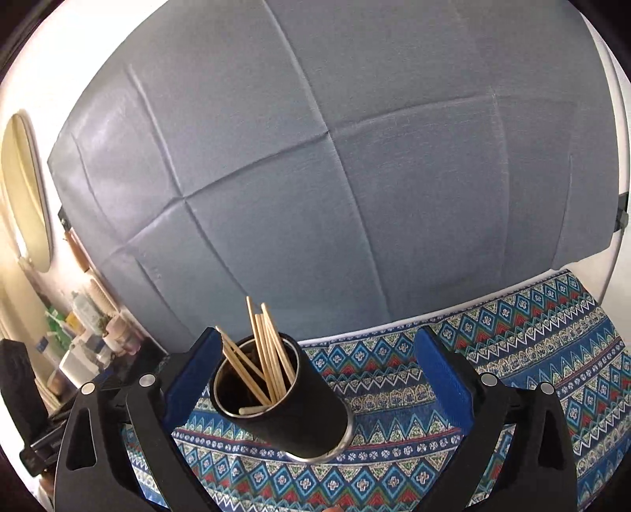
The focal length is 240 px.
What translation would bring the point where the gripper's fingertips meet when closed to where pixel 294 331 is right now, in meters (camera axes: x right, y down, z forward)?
(-0.036, 0.084, 0.283)

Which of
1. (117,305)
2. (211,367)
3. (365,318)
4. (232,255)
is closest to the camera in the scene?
(211,367)

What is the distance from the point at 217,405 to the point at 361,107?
330 mm

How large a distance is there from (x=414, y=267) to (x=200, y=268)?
320 millimetres

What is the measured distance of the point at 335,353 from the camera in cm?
38.5

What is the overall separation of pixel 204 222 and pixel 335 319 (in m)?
0.25

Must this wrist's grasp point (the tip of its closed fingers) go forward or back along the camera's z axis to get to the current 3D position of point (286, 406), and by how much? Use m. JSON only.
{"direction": "forward", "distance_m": 0.046}

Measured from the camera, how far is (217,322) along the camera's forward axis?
426 millimetres

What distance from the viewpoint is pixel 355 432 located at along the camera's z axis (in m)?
0.26

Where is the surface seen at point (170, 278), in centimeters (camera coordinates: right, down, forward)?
(-25.5, 2.9, 37.7)

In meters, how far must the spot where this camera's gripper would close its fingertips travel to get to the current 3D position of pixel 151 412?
0.09

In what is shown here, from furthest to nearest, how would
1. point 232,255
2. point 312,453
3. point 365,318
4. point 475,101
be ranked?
1. point 365,318
2. point 232,255
3. point 312,453
4. point 475,101

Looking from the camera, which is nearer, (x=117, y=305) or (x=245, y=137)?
(x=245, y=137)

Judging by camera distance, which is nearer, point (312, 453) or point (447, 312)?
point (312, 453)

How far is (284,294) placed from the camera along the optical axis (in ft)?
1.19

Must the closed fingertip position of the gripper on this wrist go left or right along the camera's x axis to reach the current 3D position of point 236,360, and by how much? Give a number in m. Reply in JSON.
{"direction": "left", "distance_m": 0.085}

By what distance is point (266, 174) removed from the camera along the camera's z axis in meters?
0.26

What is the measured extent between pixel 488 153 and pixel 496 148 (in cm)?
1.4

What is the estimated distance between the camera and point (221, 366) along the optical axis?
0.23 meters

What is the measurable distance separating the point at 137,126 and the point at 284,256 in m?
0.29

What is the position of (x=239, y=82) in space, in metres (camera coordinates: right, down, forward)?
(-0.084, -0.202, 0.207)

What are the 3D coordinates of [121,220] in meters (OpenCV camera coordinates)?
(-0.338, -0.074, 0.320)

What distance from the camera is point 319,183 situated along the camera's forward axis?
0.26 meters

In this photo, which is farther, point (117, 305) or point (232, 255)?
point (117, 305)

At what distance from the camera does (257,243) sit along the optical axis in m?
0.32

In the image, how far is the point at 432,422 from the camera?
23.0 centimetres

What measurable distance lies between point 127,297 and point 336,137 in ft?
1.78
